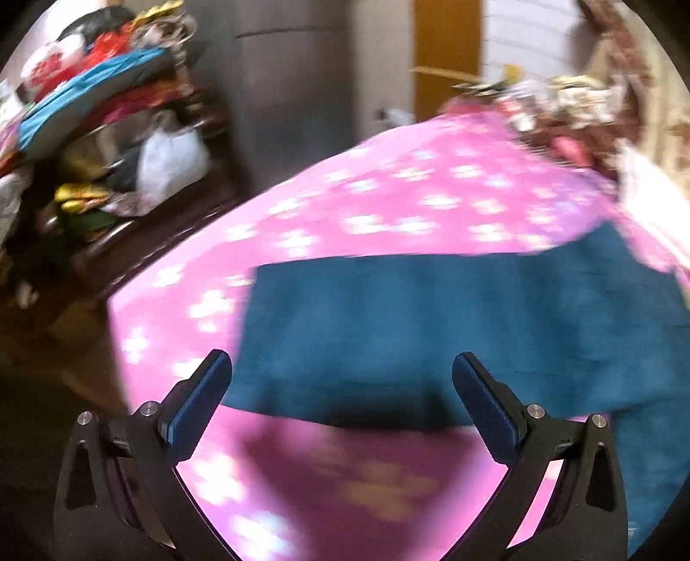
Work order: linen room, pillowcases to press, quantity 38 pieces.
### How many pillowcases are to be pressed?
38 pieces

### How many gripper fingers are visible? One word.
Two

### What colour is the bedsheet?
Pink with pale flowers

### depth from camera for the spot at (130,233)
The range from the camera to the spot at (130,233) is 622 mm.

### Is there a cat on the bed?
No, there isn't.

